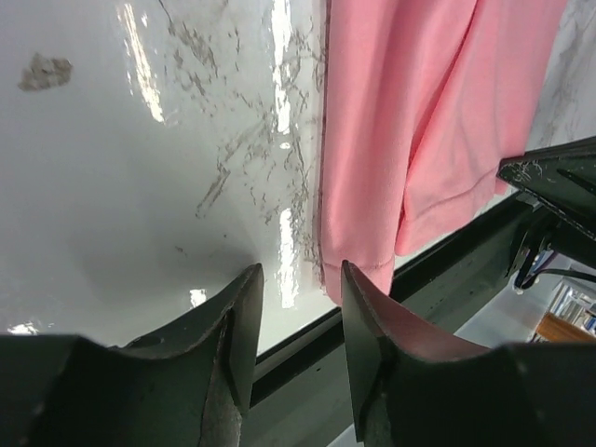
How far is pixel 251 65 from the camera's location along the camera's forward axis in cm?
10.9

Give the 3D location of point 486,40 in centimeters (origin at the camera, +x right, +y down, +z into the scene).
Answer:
(8.7, -8.8, 17.1)

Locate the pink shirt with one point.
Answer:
(419,112)

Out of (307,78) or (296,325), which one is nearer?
(307,78)

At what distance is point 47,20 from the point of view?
7.6 cm

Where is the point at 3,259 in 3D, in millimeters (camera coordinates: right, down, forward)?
(-75, 9, 91)

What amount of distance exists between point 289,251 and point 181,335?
0.284ft

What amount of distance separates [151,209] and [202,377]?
6.4cm

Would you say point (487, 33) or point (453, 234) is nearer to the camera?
point (487, 33)

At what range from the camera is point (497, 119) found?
0.215 m

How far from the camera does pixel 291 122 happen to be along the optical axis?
0.128 meters

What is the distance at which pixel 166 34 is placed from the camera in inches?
3.58

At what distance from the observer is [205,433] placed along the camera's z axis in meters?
0.071

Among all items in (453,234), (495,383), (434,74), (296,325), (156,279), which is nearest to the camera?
(495,383)

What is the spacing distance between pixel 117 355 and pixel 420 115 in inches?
6.20

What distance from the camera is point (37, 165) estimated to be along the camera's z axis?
86 millimetres

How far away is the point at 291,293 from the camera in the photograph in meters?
0.174

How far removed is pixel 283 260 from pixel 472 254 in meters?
0.219
